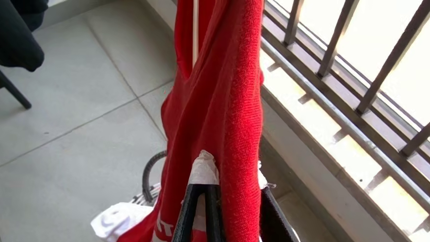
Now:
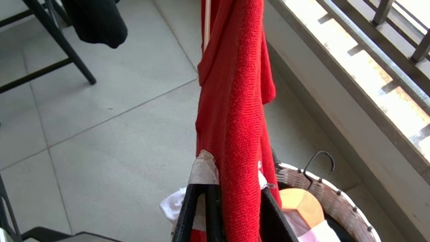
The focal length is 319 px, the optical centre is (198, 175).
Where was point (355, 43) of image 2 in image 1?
[272, 61]
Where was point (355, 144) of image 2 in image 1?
[282, 153]
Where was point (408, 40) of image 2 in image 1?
[313, 57]
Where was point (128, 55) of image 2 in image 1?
[64, 78]
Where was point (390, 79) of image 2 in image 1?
[304, 92]
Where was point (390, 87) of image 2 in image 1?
[304, 100]
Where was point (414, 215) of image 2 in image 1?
[337, 215]
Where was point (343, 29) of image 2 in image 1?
[262, 50]
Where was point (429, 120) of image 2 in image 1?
[338, 127]
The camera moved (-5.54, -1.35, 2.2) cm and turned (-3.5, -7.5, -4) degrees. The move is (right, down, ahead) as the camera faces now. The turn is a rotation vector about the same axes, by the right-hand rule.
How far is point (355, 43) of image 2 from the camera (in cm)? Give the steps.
In image 1: (272, 61)
Lens distortion: small
With the camera's turn undone = (272, 61) rotated by (3.5, 7.5, 4) degrees = (329, 40)
Disparity in x = 329 - 355 = -26 px
Pixels from centre = 329 - 198 = 131 px
Depth = (focal length * move right - pixels from centre * move ahead) / disparity = (319 * (-5.54) - 131 * 2.2) / (-26) = (-1767.26 - 288.2) / (-26) = -2055.46 / (-26) = 79.1 cm
